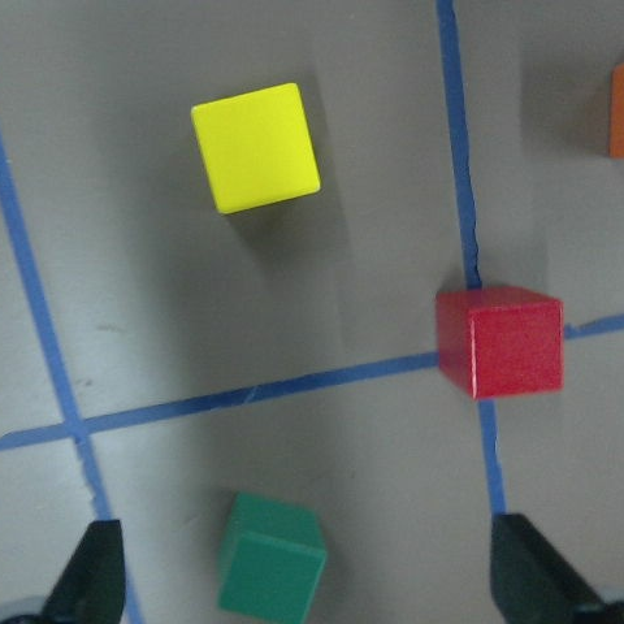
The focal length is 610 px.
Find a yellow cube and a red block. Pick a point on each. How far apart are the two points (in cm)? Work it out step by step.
Yellow cube: pixel (254, 135), depth ≈ 27.0 cm
Red block: pixel (499, 334), depth ≈ 29.5 cm
Offset in the image plane ≈ 14.9 cm
Depth offset = 29.5 − 27.0 = 2.5 cm
Straight-line distance = √(offset in the image plane² + depth offset²) = √(14.9² + 2.5²) = 15.1 cm
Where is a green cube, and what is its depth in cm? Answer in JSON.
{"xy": [273, 553], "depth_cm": 32.5}
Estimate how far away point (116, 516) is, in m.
0.37
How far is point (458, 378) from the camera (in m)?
0.32
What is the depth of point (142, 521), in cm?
36.8
